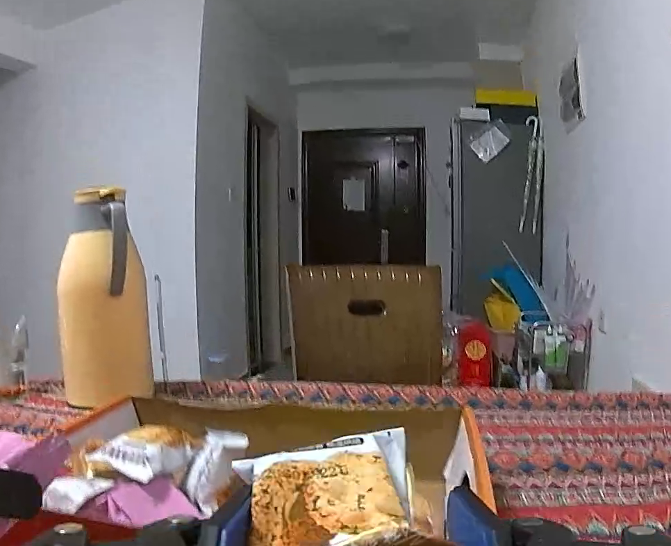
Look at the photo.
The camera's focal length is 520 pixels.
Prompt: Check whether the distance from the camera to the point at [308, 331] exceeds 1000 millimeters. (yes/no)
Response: Yes.

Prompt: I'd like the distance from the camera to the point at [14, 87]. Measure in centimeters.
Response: Around 304.7 centimeters.

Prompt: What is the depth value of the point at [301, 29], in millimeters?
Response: Around 3769 millimeters.

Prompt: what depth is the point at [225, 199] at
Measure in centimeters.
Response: Around 329.2 centimeters.

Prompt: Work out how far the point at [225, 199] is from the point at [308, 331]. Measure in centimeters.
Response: Around 222.8 centimeters.

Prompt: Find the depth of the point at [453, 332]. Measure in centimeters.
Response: Around 200.0 centimeters.

